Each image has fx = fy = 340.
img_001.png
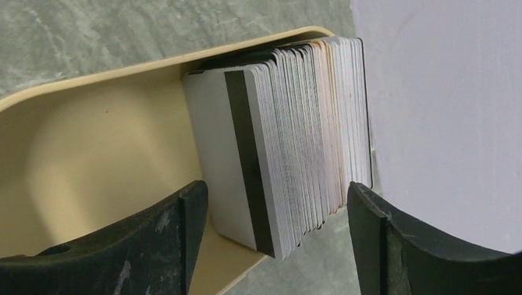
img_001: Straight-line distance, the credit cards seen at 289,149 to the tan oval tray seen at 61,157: 9.1 cm.
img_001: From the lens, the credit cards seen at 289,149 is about 14.8 cm away.
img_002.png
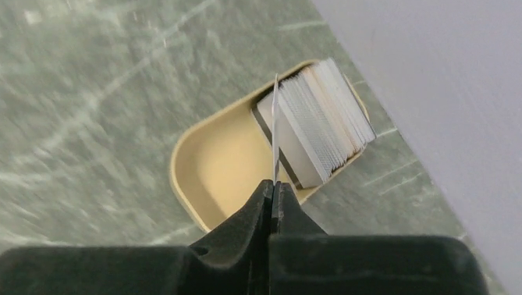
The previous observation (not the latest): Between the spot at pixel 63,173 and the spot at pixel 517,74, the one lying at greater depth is the spot at pixel 517,74.
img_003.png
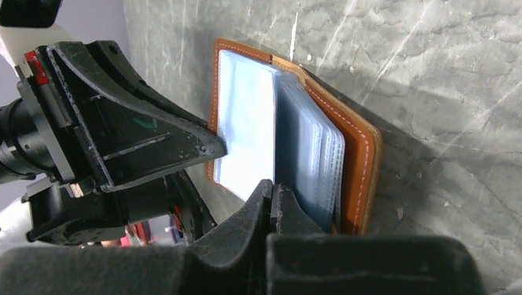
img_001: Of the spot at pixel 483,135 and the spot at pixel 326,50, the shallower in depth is the spot at pixel 326,50.
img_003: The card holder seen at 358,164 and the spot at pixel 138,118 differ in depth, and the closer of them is the card holder seen at 358,164.
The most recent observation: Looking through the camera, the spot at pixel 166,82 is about 41.3 cm away.
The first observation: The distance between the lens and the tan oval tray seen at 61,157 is 14.0 cm.
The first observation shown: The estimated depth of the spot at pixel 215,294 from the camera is 14.9 cm.
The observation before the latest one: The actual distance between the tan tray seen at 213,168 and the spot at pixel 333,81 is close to 13.1 cm.
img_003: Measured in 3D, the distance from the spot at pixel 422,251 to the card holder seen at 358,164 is 9.4 cm.
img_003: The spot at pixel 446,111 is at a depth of 9.9 cm.
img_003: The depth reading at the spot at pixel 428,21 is 9.8 cm.
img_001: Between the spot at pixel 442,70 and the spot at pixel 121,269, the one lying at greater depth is the spot at pixel 442,70.
